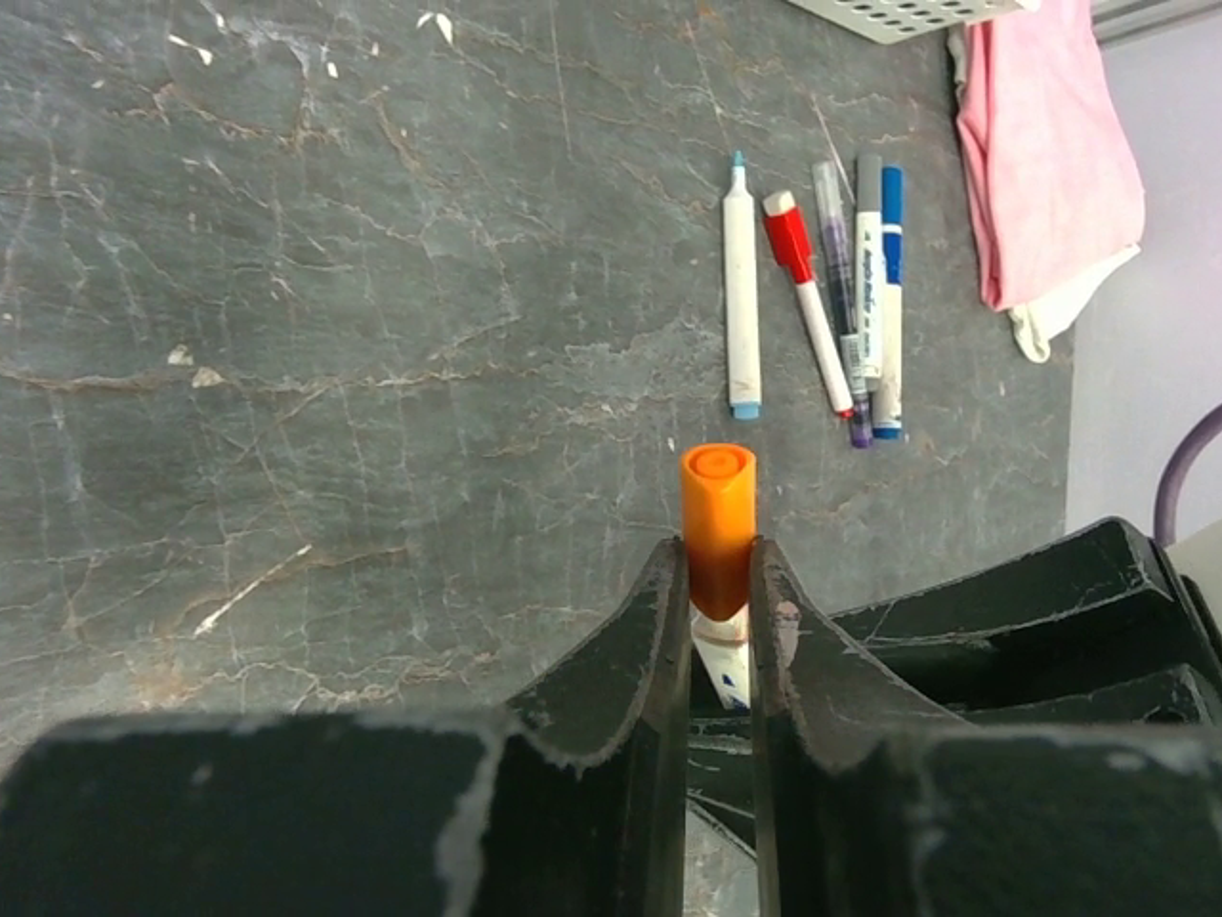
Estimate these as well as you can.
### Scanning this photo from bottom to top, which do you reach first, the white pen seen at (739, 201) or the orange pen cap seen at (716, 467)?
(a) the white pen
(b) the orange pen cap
b

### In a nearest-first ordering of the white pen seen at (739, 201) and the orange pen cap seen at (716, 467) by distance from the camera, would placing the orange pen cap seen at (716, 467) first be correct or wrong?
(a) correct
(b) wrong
a

